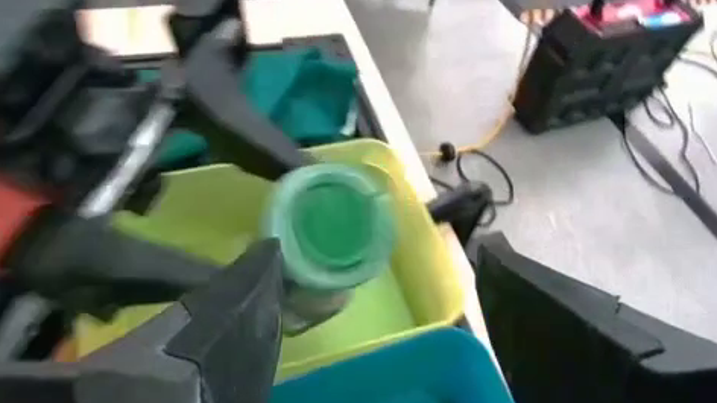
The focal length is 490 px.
Tell me if the green cap would slide into a 0.019m opening without touching the sides. True or false? false
How far away does the green cap sit from the point where this was shot? 0.172m
What's the distance between the yellow tray at (202,225) and the green cap at (328,225)? 0.170m
